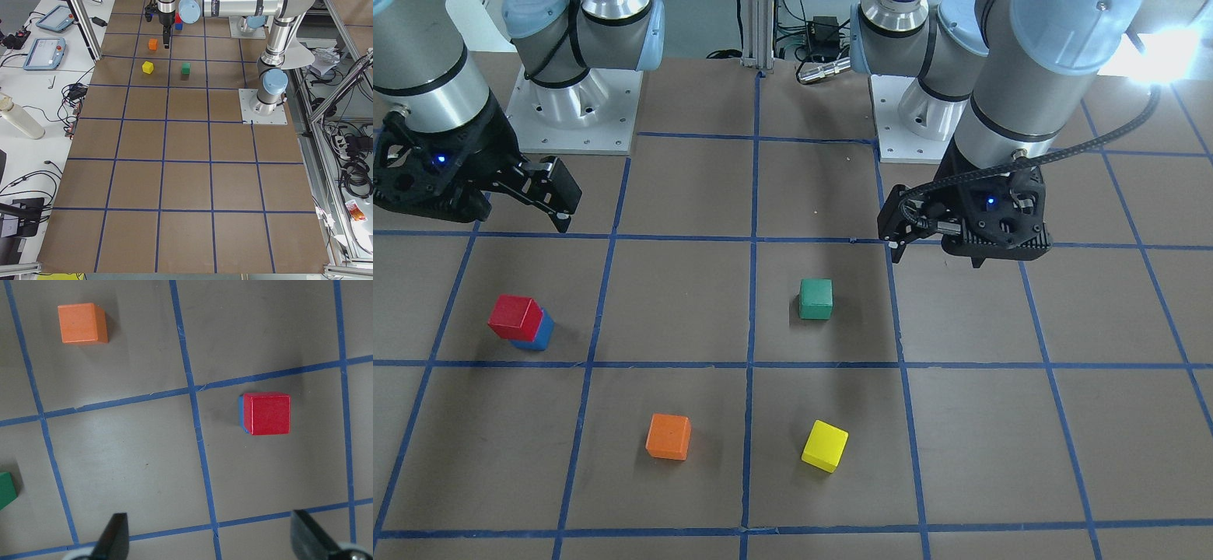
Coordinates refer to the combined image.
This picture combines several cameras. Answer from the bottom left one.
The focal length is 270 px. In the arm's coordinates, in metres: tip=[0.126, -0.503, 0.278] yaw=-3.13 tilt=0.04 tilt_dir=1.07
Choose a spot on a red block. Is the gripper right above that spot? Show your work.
Red block: pixel (267, 413)
Where the gripper would land: (198, 434)
Offset right in the picture ≈ 0.083 m
Offset up in the picture ≈ 0.043 m
Picture right, in the arm's axes = (cos(yaw), sin(yaw)) = (cos(-3.13), sin(-3.13)) = (-1.000, -0.012)
Picture up, in the arm's axes = (-sin(yaw), cos(yaw)) = (0.012, -1.000)
Move = offset right × picture right + offset up × picture up = 0.083 × (-1.000, -0.012) + 0.043 × (0.012, -1.000) = (-0.082, -0.044) m
New position = tip + move = (0.126, -0.503) + (-0.082, -0.044) = (0.044, -0.547) m
Length of the move = √((-0.082)² + (-0.044)²) = 0.093 m
Lined up (within 0.02 m)? 0.093 ≥ 0.02, so no
